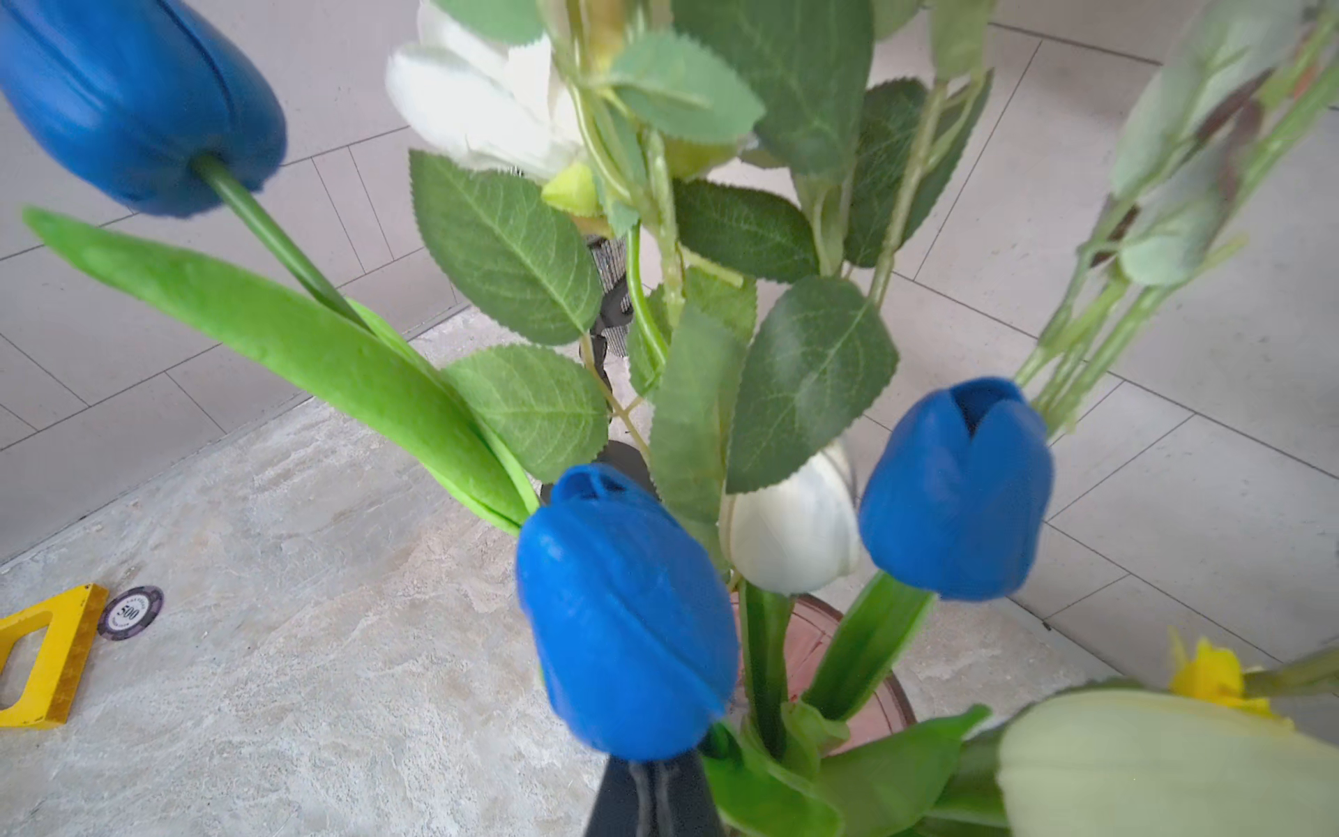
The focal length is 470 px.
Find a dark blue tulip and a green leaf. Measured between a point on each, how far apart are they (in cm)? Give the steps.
Dark blue tulip: at (127, 85), depth ≈ 7.5 cm
Green leaf: at (509, 248), depth ≈ 12.2 cm
Gap across the image ≈ 4.7 cm
Depth gap = 12.2 - 7.5 = 4.7 cm
Distance = √(gap across the image² + depth gap²) = √(4.7² + 4.7²) = 6.6 cm
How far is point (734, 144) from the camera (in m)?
0.097
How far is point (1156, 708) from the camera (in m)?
0.072
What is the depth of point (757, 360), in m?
0.108
